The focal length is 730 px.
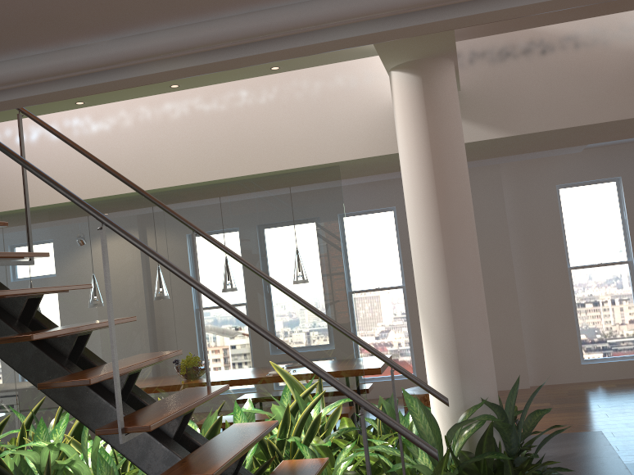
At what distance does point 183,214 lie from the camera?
4746 mm

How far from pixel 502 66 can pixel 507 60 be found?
5 centimetres

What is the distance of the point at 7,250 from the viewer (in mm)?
5018

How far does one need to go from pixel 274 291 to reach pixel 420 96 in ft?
5.59

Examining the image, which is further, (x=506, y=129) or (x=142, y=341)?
(x=142, y=341)

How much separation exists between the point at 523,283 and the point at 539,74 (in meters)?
4.95

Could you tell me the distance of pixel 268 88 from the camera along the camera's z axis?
14.7 feet

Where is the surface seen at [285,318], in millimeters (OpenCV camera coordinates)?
(-198, 511, 4580)

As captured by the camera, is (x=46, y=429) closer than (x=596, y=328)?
Yes

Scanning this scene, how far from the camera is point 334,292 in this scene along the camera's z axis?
4.52 meters

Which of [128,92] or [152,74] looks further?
[128,92]

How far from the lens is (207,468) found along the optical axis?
7.86ft

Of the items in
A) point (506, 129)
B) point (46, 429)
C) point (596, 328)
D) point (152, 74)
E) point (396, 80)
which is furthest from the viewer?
point (596, 328)

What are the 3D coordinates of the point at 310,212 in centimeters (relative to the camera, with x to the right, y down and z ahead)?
(-4, -16, 456)

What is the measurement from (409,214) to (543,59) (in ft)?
4.53

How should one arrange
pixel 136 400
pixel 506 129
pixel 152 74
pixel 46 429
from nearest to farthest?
pixel 152 74 < pixel 136 400 < pixel 46 429 < pixel 506 129

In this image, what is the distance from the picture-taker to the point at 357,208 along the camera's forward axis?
9158mm

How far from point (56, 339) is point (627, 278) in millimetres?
7350

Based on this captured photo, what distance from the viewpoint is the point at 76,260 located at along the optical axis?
490 cm

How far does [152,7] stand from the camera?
1.88 m

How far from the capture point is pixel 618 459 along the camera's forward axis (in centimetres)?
414

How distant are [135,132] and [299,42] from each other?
2.80m

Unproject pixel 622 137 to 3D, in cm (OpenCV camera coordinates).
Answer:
(201, -66, 477)
